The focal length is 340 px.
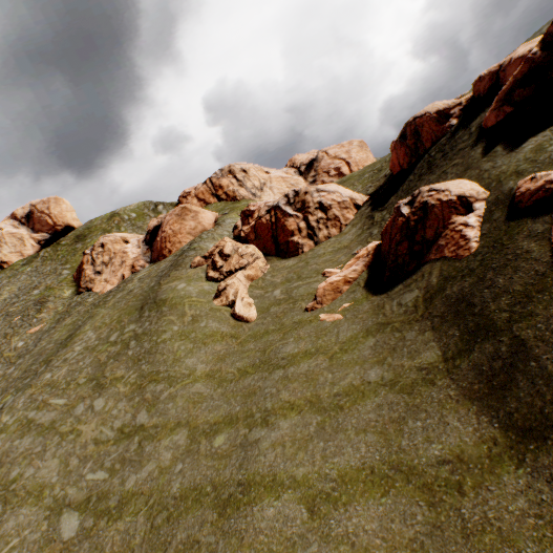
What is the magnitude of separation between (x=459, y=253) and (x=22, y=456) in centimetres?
2329

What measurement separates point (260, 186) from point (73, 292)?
35.3 metres

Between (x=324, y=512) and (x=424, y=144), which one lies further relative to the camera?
(x=424, y=144)

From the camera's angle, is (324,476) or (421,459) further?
(324,476)

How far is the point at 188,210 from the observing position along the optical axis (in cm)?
3885

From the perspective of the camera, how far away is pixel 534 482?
6994 millimetres

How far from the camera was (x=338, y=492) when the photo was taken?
9.12m

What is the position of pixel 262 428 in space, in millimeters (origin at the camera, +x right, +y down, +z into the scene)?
(-547, 5636, 12646)

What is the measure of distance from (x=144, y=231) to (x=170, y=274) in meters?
34.0

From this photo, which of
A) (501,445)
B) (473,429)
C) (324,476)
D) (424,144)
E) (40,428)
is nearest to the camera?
(501,445)

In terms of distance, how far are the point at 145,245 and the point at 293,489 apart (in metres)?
39.8

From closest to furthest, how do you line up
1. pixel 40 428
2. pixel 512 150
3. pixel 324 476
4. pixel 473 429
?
1. pixel 473 429
2. pixel 324 476
3. pixel 512 150
4. pixel 40 428

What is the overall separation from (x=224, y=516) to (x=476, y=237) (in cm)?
1296

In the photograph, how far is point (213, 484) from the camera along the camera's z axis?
450 inches

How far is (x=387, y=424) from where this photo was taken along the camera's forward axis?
33.4 ft

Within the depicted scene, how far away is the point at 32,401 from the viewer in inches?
852

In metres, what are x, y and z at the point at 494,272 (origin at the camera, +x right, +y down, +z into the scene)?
(7.08, -0.16, 11.39)

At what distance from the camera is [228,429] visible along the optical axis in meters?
13.6

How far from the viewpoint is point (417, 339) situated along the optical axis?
1234cm

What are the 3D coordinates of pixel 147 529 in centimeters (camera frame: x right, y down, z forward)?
(-436, 845, 1126)

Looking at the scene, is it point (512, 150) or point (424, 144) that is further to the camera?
point (424, 144)

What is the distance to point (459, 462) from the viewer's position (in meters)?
8.18

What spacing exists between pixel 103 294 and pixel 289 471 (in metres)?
34.3
